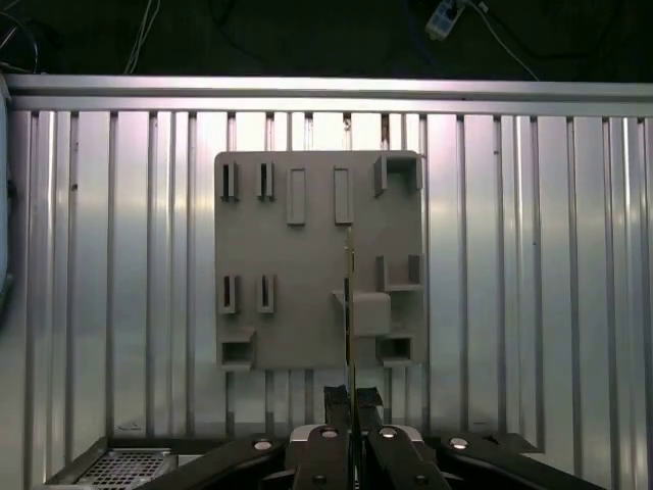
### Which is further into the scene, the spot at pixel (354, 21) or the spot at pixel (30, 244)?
The spot at pixel (354, 21) is further away.

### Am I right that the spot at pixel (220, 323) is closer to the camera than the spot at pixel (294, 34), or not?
yes

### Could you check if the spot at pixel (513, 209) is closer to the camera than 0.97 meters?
yes

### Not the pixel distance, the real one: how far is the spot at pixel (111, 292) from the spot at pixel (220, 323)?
Roughly 0.116 meters in a straight line.

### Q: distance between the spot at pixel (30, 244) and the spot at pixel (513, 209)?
About 0.497 meters.

